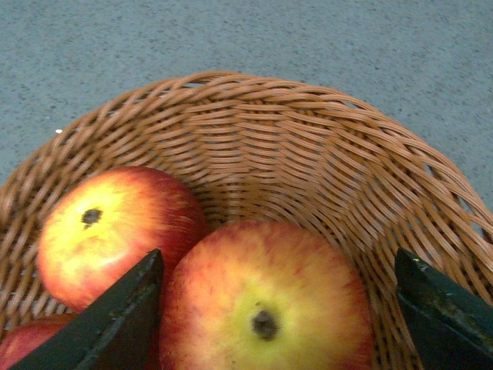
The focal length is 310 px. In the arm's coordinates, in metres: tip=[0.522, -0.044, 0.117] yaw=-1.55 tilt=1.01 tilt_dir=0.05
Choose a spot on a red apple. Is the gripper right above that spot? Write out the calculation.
Red apple: at (263, 296)
Going straight down, the gripper lands at: (273, 254)
Gap right in the picture ≈ -0.004 m
Gap up in the picture ≈ -0.015 m
Picture right, in the arm's axes = (cos(yaw), sin(yaw)) = (cos(-1.55), sin(-1.55)) = (0.021, -1.000)
Picture up, in the arm's axes = (-sin(yaw), cos(yaw)) = (1.000, 0.021)
Move = gap right × picture right + gap up × picture up = -0.004 × (0.021, -1.000) + (-0.015) × (1.000, 0.021) = (-0.015, 0.004) m
New position = tip + move = (0.522, -0.044) + (-0.015, 0.004) = (0.507, -0.040) m
Distance to move = √((-0.015)² + 0.004²) = 0.016 m
Lined up (within 0.02 m)? 0.016 < 0.02, so yes
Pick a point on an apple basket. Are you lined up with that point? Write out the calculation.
Apple basket: at (264, 148)
Going straight down, the gripper lands at: (273, 254)
Gap right in the picture ≈ -0.001 m
Gap up in the picture ≈ 0.078 m
Picture right, in the arm's axes = (cos(yaw), sin(yaw)) = (cos(-1.55), sin(-1.55)) = (0.021, -1.000)
Picture up, in the arm's axes = (-sin(yaw), cos(yaw)) = (1.000, 0.021)
Move = gap right × picture right + gap up × picture up = -0.001 × (0.021, -1.000) + 0.078 × (1.000, 0.021) = (0.078, 0.003) m
New position = tip + move = (0.522, -0.044) + (0.078, 0.003) = (0.600, -0.041) m
Distance to move = √(0.078² + 0.003²) = 0.078 m
Lined up (within 0.02 m)? 0.078 ≥ 0.02, so no
